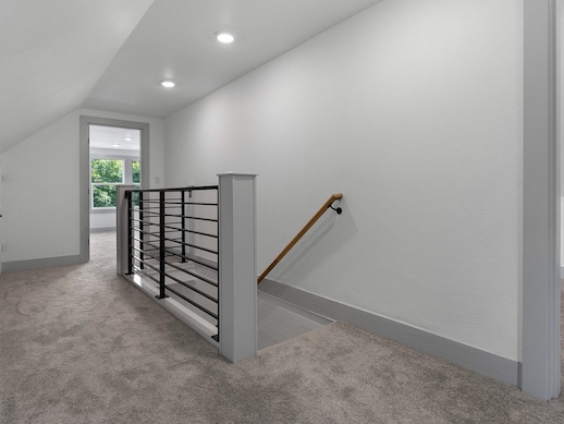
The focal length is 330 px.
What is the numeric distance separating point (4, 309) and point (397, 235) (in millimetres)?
3183

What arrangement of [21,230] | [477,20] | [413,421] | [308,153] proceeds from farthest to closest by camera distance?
[21,230]
[308,153]
[477,20]
[413,421]

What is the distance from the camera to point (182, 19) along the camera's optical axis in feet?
7.85

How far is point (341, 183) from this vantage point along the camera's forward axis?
2.60 meters

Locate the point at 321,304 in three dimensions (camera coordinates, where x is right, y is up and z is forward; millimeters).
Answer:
(325, -762, 2765)

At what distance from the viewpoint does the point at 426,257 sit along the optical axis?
2.08 meters

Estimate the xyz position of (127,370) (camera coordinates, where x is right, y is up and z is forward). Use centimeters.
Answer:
(-84, -86, 180)

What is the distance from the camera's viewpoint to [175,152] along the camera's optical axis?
16.7 ft

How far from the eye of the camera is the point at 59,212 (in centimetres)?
447

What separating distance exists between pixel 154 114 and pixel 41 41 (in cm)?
378

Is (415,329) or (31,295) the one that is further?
(31,295)

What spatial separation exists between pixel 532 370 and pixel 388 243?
0.97 meters

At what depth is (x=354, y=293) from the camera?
2.52 meters

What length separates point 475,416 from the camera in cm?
148

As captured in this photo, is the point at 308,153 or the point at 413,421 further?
the point at 308,153

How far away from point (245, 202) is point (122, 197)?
2441 millimetres

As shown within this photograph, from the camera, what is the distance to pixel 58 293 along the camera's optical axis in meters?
3.15

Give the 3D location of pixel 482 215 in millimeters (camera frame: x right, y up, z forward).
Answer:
(1085, -15, 1830)

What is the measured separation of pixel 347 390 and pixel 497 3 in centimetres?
211

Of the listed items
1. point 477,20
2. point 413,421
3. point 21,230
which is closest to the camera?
point 413,421

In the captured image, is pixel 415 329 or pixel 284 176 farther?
pixel 284 176

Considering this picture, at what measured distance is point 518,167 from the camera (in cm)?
168

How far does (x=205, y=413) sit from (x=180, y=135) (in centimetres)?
423
